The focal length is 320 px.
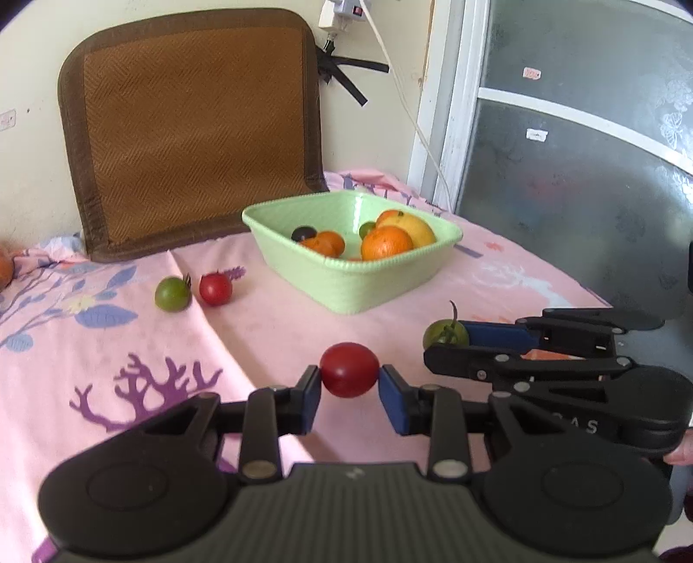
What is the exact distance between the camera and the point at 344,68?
458mm

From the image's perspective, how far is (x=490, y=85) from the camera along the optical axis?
47.4cm

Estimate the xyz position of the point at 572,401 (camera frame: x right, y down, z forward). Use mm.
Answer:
(80, 38, 94)

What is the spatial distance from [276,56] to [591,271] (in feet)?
2.006

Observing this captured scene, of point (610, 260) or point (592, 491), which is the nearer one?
point (592, 491)

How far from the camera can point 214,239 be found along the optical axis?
37.8 centimetres

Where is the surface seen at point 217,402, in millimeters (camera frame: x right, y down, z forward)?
(-41, 31, 88)

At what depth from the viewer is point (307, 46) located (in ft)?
1.263

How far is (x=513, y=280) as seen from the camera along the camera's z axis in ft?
1.137

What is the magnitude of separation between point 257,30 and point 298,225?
0.308 meters

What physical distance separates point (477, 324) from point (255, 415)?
0.484ft

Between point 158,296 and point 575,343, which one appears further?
point 158,296

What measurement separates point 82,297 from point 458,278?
0.391 m

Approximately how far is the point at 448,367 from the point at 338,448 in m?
0.073

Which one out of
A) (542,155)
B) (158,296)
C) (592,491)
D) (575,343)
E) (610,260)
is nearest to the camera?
(592,491)

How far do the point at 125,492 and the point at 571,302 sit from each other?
41.7 cm

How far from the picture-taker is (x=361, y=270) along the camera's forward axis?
0.703ft

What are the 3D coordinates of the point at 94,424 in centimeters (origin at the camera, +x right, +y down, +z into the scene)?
(-15.5, 7.5, 13.4)

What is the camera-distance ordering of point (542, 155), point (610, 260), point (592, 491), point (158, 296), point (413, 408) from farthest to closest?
1. point (542, 155)
2. point (610, 260)
3. point (158, 296)
4. point (413, 408)
5. point (592, 491)

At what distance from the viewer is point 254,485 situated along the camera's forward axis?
0.053 metres

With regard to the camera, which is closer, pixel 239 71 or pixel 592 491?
pixel 592 491

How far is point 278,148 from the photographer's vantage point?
17.61 inches

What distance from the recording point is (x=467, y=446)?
0.068 meters
